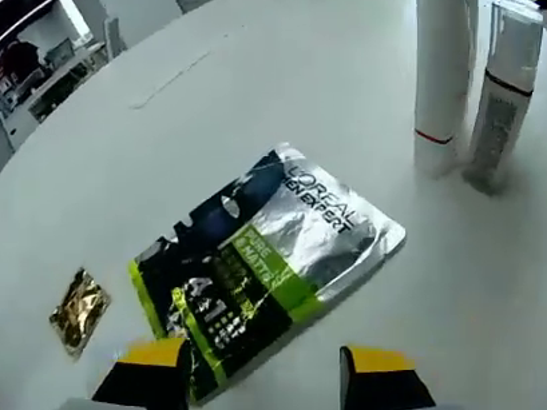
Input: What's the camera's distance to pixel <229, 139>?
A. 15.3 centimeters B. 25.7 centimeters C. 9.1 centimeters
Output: B
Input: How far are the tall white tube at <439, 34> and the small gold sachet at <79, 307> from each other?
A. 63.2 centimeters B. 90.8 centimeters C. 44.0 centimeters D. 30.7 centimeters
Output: D
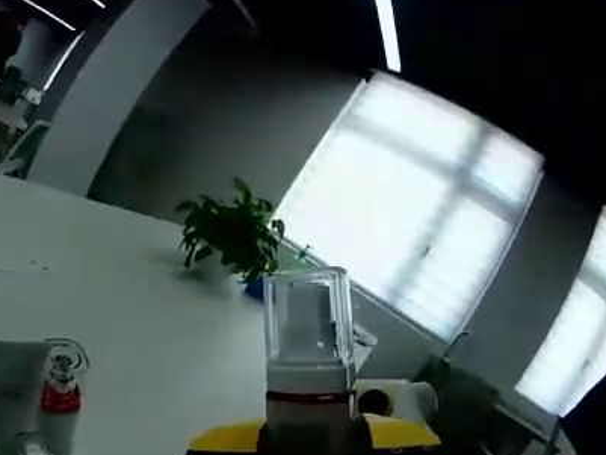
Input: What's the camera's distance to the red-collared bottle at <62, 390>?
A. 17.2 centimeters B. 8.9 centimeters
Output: A
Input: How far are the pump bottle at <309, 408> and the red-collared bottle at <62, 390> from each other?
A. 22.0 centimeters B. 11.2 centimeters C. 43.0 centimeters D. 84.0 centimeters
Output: A
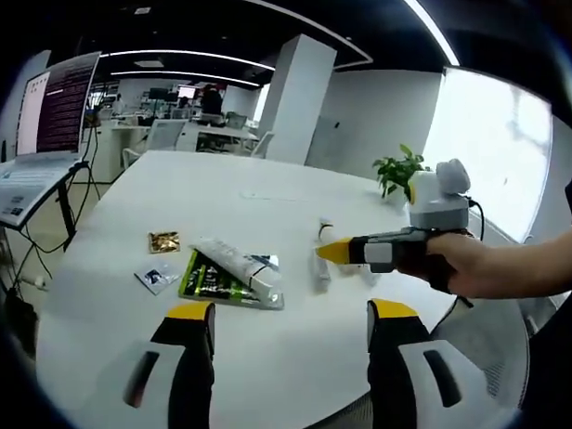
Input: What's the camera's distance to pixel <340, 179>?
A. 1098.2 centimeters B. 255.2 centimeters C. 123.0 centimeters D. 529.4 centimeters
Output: C
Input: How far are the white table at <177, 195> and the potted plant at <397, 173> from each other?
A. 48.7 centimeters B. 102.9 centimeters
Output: B
